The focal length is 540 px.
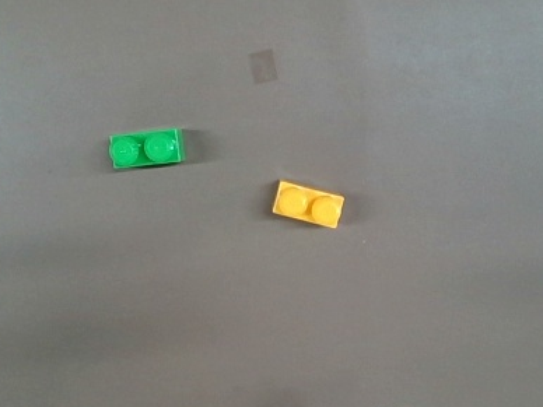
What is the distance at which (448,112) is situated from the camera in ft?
1.780

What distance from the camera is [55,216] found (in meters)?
0.539

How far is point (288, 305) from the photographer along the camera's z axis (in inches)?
21.91

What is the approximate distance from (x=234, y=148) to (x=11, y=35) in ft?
0.795

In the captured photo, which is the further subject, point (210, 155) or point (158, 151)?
point (210, 155)

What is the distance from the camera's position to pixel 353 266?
0.555m

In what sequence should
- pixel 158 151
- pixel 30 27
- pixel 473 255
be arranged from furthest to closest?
pixel 473 255, pixel 30 27, pixel 158 151

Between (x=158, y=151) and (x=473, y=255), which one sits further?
(x=473, y=255)

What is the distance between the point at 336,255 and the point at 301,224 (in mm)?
48

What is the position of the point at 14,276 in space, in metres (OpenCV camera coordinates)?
(-0.264, 0.075, 0.544)

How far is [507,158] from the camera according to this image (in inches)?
21.59

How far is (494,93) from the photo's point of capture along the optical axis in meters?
0.542

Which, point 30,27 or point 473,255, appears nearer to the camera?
point 30,27

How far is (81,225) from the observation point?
0.541 m

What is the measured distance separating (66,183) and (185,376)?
0.233 m

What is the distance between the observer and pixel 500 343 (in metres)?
0.567

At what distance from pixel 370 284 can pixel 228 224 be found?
0.157 meters

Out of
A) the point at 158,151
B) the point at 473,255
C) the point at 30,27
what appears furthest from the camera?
the point at 473,255

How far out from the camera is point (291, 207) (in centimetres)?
50.1

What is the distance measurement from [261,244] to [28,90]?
275mm

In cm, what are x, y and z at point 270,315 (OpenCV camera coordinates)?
(-0.1, 11.6, 55.7)

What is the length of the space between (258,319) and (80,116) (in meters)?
0.271

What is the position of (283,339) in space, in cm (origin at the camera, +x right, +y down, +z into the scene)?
(1.2, 14.1, 56.0)
